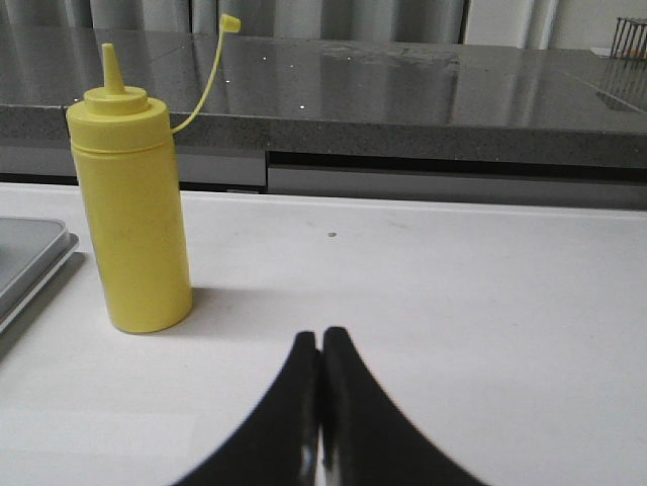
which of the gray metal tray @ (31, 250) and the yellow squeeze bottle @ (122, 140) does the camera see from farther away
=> The gray metal tray
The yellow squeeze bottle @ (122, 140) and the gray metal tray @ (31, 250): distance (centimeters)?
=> 18.2cm
